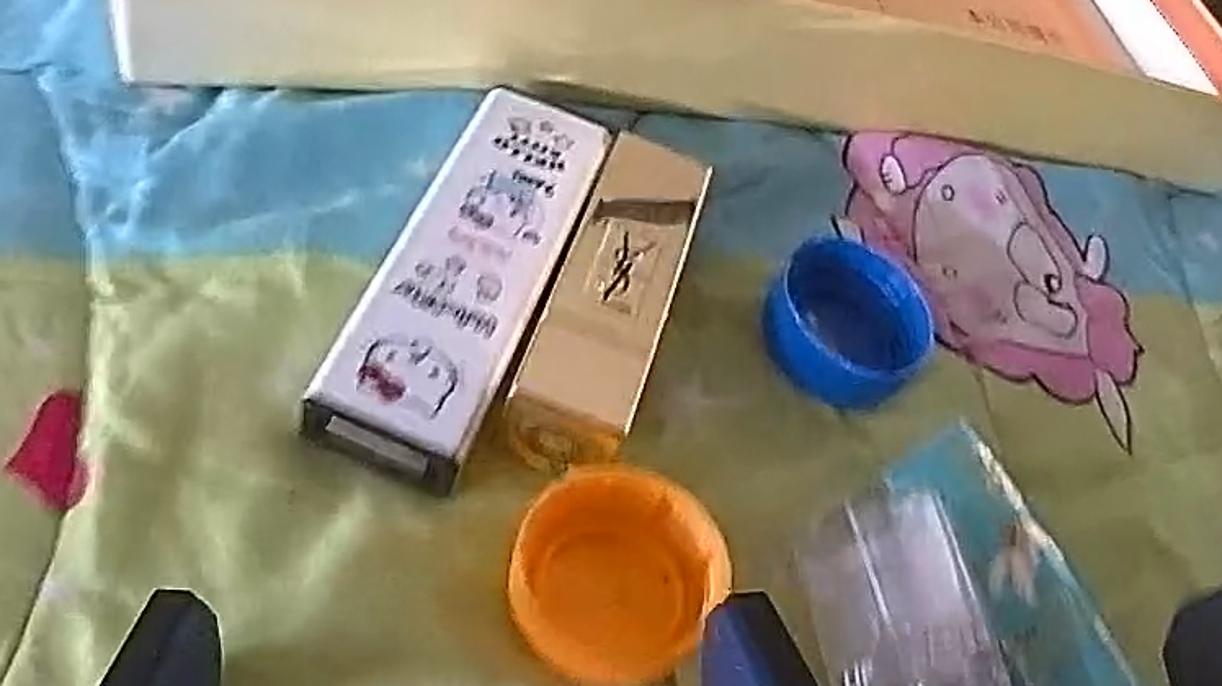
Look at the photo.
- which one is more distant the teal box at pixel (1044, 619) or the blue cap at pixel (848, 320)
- the blue cap
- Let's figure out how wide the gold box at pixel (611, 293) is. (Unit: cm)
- 1.8 centimeters
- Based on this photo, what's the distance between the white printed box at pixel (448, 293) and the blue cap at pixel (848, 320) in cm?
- 7.5 centimeters
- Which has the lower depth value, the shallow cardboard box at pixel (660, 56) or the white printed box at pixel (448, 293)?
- the white printed box
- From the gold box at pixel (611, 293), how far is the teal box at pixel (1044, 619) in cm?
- 8.8 centimeters
